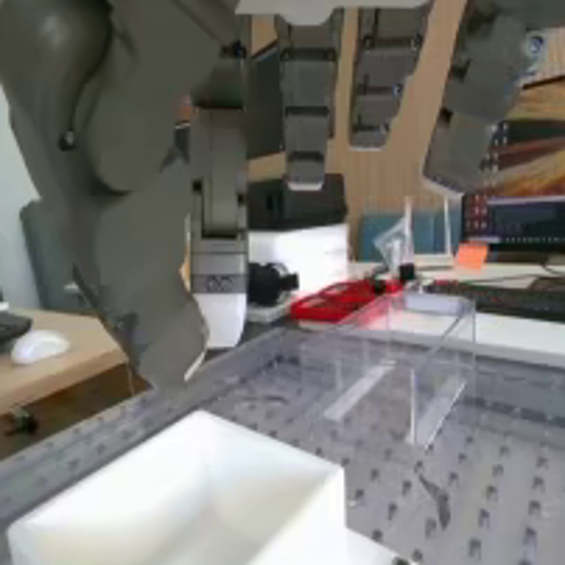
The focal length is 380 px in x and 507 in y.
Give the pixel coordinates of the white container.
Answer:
(281, 510)

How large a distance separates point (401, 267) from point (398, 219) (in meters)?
1.562

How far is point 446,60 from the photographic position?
246.3cm

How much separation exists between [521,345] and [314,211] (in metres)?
0.776

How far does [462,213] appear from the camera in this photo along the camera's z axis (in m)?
1.057

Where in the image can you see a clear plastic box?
[443,370]

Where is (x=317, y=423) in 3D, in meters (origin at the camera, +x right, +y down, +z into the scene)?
(0.031, 0.095, 0.341)

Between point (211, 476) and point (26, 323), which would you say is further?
point (26, 323)

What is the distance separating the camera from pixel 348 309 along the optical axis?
890 mm

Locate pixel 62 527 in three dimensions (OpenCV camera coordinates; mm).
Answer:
(-99, 83, 171)

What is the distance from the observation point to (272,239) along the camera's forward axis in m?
1.172

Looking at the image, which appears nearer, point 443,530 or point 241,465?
point 241,465

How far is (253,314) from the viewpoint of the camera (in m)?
1.012

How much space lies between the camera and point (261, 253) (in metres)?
1.213

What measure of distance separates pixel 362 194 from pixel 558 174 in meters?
2.037

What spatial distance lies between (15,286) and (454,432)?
3.447m

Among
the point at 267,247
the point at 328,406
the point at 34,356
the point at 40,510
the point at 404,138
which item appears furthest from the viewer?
the point at 404,138

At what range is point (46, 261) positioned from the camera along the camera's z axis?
278.8 cm

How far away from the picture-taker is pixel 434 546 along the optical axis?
8.61 inches
